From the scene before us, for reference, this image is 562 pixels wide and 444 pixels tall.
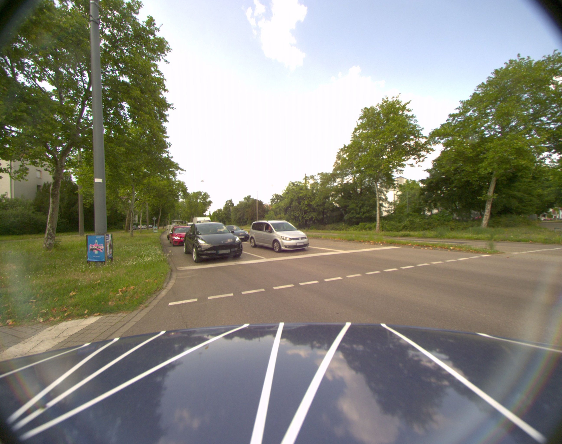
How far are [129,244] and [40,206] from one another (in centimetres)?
3317

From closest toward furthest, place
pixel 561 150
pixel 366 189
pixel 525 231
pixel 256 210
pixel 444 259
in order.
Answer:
pixel 444 259, pixel 561 150, pixel 525 231, pixel 366 189, pixel 256 210

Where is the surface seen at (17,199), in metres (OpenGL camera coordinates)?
(-37.11, 3.47, -27.62)

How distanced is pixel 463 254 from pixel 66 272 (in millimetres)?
14978

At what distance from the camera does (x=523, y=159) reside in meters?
15.2

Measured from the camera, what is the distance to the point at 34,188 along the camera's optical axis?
3444 cm

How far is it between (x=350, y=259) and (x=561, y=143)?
74.3 ft

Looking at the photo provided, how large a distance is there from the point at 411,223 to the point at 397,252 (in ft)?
56.0

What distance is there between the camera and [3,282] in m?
5.67

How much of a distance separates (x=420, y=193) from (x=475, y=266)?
24845 mm

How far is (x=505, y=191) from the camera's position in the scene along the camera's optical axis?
79.8 ft

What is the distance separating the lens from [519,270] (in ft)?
19.6

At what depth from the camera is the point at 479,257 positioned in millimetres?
7820

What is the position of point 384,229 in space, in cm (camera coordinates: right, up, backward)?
(1283, -71, -2465)

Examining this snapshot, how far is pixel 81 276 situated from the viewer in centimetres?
574

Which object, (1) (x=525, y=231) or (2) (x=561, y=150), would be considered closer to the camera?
(2) (x=561, y=150)

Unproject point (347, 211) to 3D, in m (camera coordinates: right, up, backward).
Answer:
(9.78, 1.91, -29.65)

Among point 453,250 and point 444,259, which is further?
point 453,250

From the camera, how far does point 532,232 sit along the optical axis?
17.5m

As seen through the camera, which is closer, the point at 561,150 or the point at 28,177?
the point at 28,177

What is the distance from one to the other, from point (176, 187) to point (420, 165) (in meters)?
36.3

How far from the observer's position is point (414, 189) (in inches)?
2577

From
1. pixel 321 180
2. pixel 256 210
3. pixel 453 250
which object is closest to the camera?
pixel 453 250
